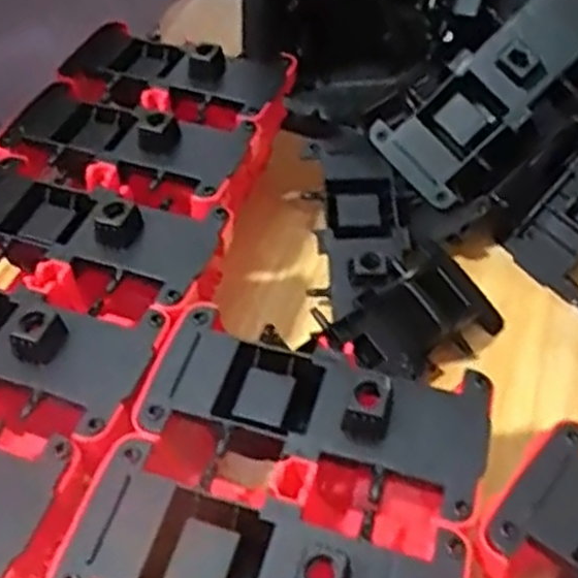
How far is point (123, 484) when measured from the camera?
0.32m

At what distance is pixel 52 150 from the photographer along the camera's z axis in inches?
18.54

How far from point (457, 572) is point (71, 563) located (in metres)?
0.15

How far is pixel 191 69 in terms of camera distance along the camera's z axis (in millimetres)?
517

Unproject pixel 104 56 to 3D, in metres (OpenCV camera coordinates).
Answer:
(-0.131, -0.165, 0.543)

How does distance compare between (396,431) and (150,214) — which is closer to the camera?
(396,431)

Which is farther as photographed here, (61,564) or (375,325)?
(375,325)

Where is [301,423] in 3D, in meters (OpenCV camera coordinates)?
(0.006, 0.060, 0.349)

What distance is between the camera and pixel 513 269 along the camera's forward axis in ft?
1.76

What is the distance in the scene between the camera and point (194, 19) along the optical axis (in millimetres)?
770

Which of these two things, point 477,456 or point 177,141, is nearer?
point 477,456

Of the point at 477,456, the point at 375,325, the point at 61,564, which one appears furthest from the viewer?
the point at 375,325

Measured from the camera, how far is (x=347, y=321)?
0.46 metres

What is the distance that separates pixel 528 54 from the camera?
0.49 m

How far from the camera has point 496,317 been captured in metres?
0.50

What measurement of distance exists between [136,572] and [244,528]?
45 millimetres

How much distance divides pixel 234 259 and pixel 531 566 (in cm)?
26.3

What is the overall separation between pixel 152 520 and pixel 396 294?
219 millimetres

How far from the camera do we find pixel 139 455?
0.33 m

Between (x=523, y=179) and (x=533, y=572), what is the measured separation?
24.9 centimetres

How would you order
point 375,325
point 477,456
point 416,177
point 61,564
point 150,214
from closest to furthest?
point 61,564 < point 477,456 < point 150,214 < point 375,325 < point 416,177

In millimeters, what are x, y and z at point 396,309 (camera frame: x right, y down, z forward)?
(65, 12, 471)

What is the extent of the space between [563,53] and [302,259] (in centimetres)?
20.8
